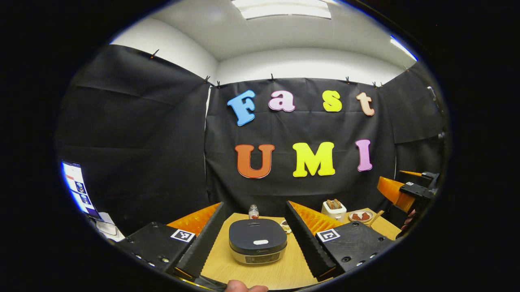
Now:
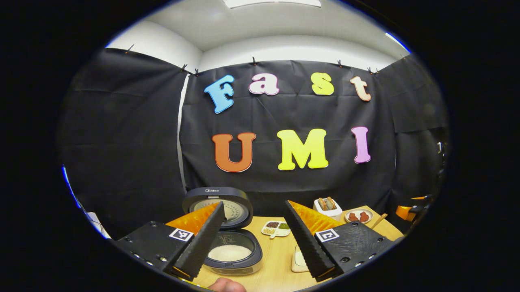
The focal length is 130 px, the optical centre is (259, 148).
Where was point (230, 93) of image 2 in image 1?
[252, 108]
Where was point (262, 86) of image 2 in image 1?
[280, 103]
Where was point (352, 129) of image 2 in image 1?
[356, 142]
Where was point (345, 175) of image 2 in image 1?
[350, 181]
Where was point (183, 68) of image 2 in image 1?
[206, 79]
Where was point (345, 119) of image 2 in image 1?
[350, 132]
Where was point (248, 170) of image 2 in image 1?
[267, 176]
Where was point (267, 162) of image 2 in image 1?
[283, 170]
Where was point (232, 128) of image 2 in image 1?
[254, 140]
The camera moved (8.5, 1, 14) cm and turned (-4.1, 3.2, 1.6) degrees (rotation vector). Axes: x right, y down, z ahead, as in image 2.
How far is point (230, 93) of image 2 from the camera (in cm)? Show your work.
Match in image 1: (252, 108)
Lens distortion: too large to triangulate
Depth by eye ≈ 90.2 cm
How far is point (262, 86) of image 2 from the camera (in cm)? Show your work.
Match in image 1: (280, 103)
Lens distortion: too large to triangulate
Depth by eye ≈ 88.3 cm
